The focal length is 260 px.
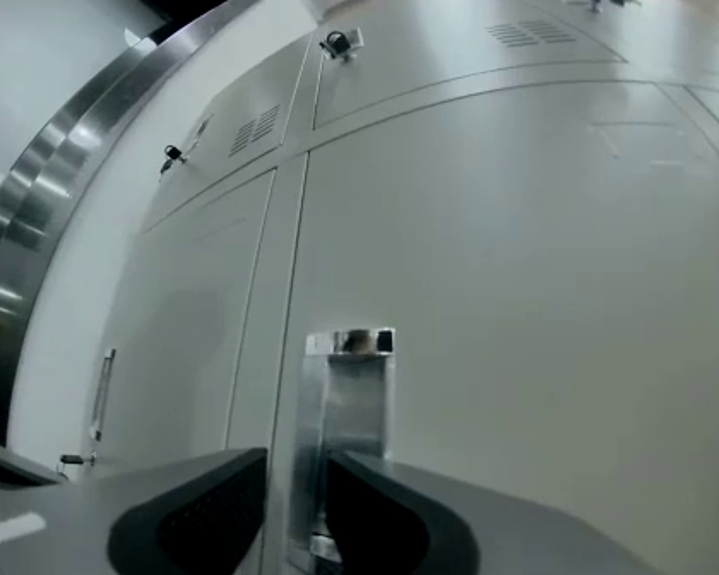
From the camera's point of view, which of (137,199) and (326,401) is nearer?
(326,401)

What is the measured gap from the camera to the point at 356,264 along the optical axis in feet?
0.415

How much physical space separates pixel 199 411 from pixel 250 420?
45mm

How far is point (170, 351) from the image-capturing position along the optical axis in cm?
15.8

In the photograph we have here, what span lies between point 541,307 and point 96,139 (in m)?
0.547

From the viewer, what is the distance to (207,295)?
0.544ft

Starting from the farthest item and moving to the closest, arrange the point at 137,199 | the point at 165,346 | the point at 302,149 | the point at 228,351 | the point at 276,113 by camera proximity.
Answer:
the point at 137,199, the point at 276,113, the point at 302,149, the point at 165,346, the point at 228,351

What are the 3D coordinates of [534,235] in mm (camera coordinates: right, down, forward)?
(72, -22, 100)

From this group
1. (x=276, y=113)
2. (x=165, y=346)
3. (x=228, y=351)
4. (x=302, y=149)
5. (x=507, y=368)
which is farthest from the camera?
(x=276, y=113)

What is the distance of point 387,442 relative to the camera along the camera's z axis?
3.38 inches

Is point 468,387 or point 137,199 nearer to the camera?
point 468,387

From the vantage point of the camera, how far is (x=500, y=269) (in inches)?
3.93

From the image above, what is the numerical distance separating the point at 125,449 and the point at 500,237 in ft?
0.981

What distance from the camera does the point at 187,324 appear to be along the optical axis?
0.162 m

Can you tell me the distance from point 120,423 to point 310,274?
22.8cm

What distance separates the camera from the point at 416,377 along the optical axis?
0.094 metres

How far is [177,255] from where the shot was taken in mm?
214

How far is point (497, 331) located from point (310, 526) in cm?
10.6

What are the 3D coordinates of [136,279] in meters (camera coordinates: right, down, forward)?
(-0.269, -0.018, 0.244)

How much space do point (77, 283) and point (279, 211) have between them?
1.066 feet

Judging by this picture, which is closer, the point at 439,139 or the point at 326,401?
the point at 326,401

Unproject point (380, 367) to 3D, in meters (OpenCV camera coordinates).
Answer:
(0.009, 0.031, 0.100)

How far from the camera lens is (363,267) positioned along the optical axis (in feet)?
0.408
